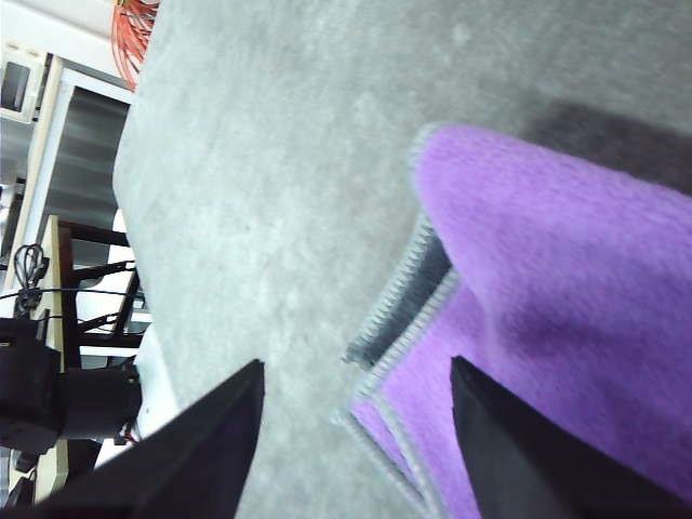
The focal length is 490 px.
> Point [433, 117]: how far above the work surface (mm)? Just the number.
0
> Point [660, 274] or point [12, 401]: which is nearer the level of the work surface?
point [660, 274]
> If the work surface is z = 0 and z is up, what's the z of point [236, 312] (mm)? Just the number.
0
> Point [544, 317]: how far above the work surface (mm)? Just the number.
24
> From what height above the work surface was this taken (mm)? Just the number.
139
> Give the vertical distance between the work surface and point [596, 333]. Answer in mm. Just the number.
21
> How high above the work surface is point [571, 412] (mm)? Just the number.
20
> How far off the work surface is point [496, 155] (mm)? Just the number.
37
